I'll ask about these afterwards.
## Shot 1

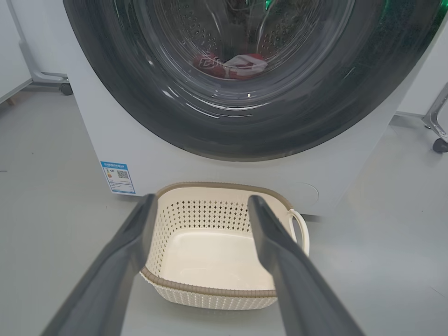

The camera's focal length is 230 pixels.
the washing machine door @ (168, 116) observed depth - 16 inches
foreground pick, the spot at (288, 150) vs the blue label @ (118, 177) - The spot at (288, 150)
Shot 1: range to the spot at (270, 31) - 16 inches
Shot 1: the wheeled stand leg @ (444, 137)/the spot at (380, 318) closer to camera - The spot at (380, 318)
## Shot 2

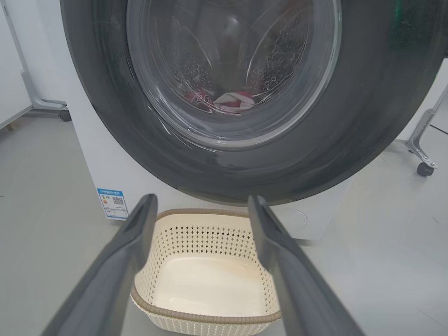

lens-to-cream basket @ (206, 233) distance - 21 inches
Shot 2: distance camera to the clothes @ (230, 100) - 19 inches
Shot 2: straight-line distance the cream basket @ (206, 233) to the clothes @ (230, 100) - 12 inches
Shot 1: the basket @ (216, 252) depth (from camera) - 20 inches
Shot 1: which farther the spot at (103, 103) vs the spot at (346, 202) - The spot at (346, 202)
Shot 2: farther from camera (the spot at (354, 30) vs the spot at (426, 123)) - The spot at (426, 123)
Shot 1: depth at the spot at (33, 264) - 18 inches
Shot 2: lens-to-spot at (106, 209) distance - 23 inches
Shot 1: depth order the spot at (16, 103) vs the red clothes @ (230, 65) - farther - The spot at (16, 103)
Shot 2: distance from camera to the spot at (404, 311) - 20 inches
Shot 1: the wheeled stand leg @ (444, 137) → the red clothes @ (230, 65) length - 38 inches
